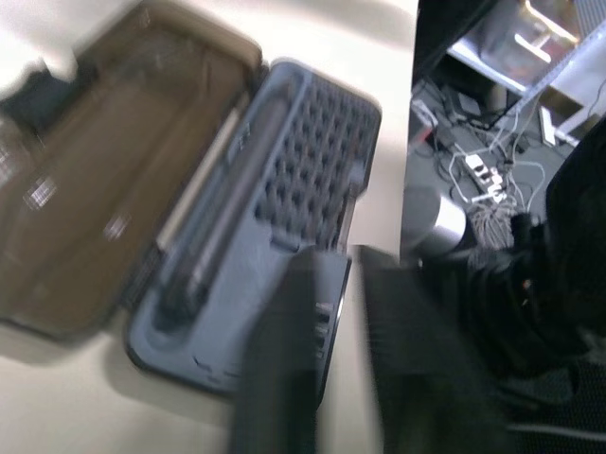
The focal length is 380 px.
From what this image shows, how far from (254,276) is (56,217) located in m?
0.087

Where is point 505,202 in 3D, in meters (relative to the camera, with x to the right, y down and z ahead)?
(0.699, -0.086, 1.289)

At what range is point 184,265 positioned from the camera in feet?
0.510

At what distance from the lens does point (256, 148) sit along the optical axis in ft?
0.648

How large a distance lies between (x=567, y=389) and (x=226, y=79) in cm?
32.6

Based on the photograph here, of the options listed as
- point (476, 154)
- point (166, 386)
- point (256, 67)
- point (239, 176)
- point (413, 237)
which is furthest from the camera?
point (476, 154)

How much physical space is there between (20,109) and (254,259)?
0.428 ft

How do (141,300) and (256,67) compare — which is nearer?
(141,300)

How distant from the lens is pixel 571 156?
0.764 feet

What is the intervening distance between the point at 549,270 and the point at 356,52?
8.32 inches

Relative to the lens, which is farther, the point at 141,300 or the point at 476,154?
the point at 476,154

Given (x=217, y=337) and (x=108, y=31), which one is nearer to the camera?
(x=217, y=337)

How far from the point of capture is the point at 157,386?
0.466ft

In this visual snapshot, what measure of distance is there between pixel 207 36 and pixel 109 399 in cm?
21.4

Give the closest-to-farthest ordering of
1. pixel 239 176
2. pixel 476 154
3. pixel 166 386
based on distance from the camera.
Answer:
pixel 166 386
pixel 239 176
pixel 476 154

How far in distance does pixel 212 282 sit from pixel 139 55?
0.477 ft

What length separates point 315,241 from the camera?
0.184 metres

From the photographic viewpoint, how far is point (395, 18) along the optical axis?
1.136 feet

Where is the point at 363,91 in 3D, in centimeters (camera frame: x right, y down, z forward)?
(4.3, -10.0, 27.3)

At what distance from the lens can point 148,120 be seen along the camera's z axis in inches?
7.66

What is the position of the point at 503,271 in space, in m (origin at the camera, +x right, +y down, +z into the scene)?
(0.153, 0.034, 0.285)

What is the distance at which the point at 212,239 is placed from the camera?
16.5cm

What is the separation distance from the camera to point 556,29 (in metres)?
1.230
